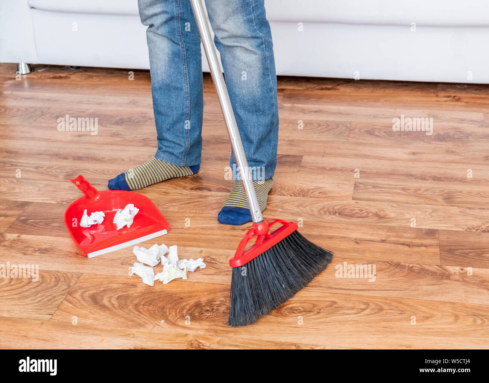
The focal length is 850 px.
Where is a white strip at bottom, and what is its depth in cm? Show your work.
Location: (127, 244)
Endpoints: (88, 256), (167, 231)
Span in pixels = sqrt((167 - 88)^2 + (256 - 231)^2) = 83 px
Physical span ≈ 20.4 cm
Distance = focal length * physical span / span in pixels = 850 * 20.4 / 83 = 208.9 cm
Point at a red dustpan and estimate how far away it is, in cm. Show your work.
Location: (107, 228)
Endpoints: (64, 216), (169, 226)
Span in pixels = sqrt((169 - 64)^2 + (226 - 216)^2) = 105 px
Physical span ≈ 26.5 cm
Distance = focal length * physical span / span in pixels = 850 * 26.5 / 105 = 214.5 cm
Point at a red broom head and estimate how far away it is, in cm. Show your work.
Location: (261, 240)
Endpoints: (229, 262), (294, 222)
Span in pixels = sqrt((294 - 229)^2 + (262 - 222)^2) = 76 px
Physical span ≈ 16.6 cm
Distance = focal length * physical span / span in pixels = 850 * 16.6 / 76 = 185.7 cm
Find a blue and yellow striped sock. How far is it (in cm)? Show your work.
Location: (149, 175)
Endpoints: (108, 184), (199, 165)
Span in pixels = sqrt((199 - 108)^2 + (184 - 165)^2) = 93 px
Physical span ≈ 25.8 cm
Distance = focal length * physical span / span in pixels = 850 * 25.8 / 93 = 235.8 cm
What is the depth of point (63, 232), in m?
2.151
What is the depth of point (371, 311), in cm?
184.5
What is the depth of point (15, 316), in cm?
186.3
